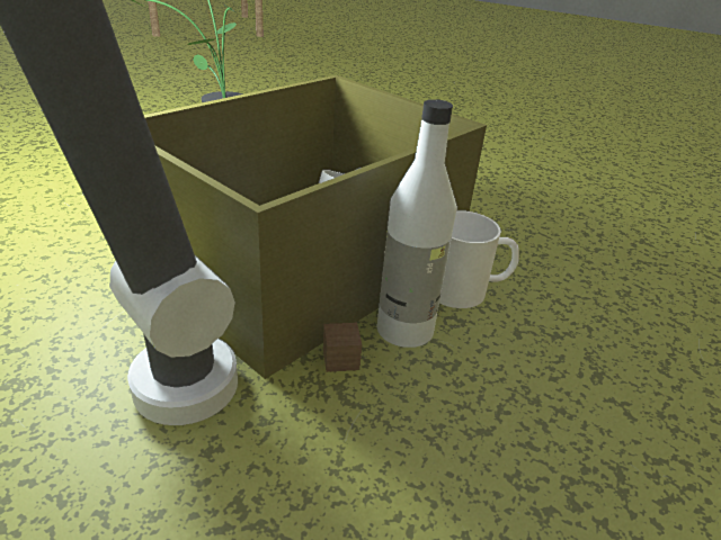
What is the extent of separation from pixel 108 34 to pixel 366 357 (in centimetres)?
44.5

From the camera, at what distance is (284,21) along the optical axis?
239.6 cm

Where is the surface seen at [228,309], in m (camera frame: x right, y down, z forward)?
(-0.131, 0.040, 0.542)

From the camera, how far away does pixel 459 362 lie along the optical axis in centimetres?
68.4

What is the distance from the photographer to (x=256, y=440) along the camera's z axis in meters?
0.567

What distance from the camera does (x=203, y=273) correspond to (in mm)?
513

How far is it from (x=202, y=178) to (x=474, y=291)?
1.309 ft

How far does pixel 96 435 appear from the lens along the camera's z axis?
0.558m

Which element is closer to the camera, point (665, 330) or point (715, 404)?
point (715, 404)

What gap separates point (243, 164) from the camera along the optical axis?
853mm

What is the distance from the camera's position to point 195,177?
57.1 centimetres

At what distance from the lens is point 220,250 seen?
594mm

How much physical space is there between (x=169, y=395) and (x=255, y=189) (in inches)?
16.53

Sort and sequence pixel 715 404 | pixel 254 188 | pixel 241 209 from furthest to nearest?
1. pixel 254 188
2. pixel 715 404
3. pixel 241 209

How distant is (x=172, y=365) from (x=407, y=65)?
1.608 m

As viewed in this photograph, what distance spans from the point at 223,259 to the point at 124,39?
67.07 inches

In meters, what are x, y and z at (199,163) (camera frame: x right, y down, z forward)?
(-0.232, -0.154, 0.792)

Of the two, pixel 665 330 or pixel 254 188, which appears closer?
pixel 665 330

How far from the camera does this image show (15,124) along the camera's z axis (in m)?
1.227

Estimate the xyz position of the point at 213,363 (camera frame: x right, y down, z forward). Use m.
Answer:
(-0.162, 0.104, 0.604)

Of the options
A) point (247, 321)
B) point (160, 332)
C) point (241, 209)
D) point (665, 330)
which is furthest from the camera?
point (665, 330)

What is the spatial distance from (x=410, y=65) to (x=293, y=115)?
115.5cm

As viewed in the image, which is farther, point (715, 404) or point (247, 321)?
point (715, 404)
